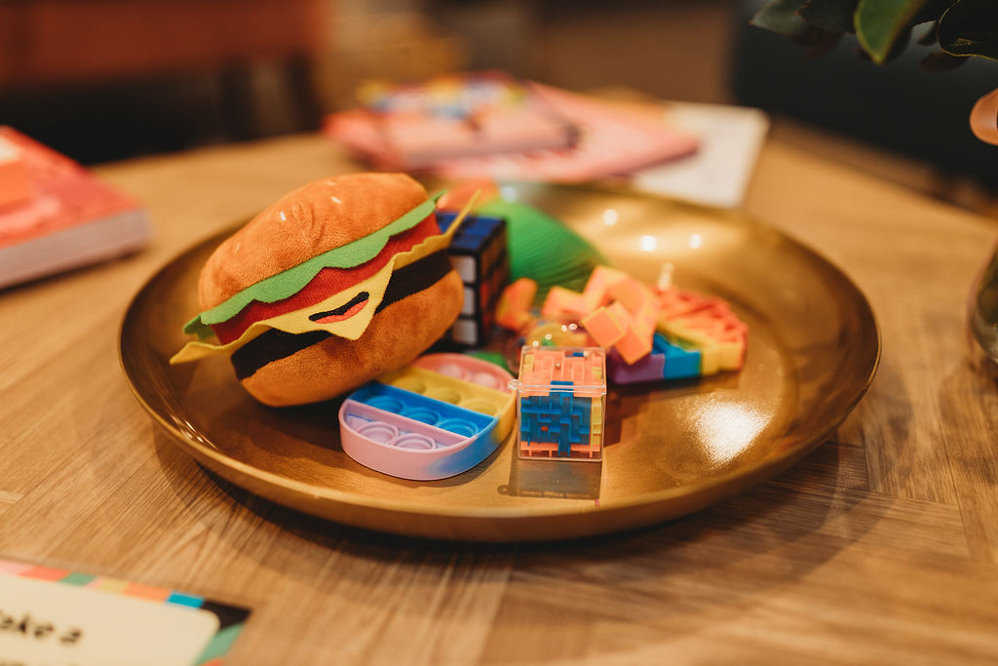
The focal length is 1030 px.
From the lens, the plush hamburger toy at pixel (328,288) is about 42 cm away.
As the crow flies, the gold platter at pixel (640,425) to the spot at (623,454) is 2 cm.
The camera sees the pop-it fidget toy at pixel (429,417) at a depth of 43 cm.
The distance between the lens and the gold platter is 45 cm.
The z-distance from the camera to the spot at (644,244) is 60 cm.
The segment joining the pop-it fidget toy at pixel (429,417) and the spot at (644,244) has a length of 23 cm.
